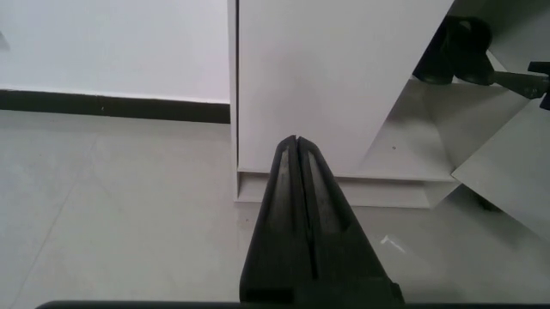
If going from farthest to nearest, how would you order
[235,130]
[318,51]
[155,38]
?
[155,38]
[235,130]
[318,51]

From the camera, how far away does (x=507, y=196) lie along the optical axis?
55.6 cm

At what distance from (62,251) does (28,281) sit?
7.3 centimetres

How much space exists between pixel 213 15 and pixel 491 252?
3.016 ft

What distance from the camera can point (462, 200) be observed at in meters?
0.796

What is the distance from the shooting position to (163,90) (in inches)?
30.36

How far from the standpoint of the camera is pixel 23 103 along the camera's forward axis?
2.553 feet

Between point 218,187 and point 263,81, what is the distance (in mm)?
387

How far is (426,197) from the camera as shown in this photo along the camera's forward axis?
0.774 metres

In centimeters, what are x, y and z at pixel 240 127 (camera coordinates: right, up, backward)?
(-5.5, 5.6, -49.5)

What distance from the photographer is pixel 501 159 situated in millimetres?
540

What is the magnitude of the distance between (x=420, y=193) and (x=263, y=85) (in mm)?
600

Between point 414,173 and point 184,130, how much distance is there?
635 mm

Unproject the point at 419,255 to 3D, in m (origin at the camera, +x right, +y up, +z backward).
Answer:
(0.377, -0.245, -0.692)

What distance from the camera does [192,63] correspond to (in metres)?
0.708

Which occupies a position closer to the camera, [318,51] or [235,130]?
[318,51]

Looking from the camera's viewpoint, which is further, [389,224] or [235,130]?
[389,224]

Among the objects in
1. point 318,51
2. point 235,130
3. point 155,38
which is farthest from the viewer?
point 155,38

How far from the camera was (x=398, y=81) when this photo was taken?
0.425 meters

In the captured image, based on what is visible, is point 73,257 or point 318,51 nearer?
point 318,51

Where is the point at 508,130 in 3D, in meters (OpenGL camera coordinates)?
(0.448, 0.053, -0.509)

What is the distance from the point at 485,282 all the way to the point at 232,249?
2.054 ft

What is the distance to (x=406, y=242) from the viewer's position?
2.325 ft
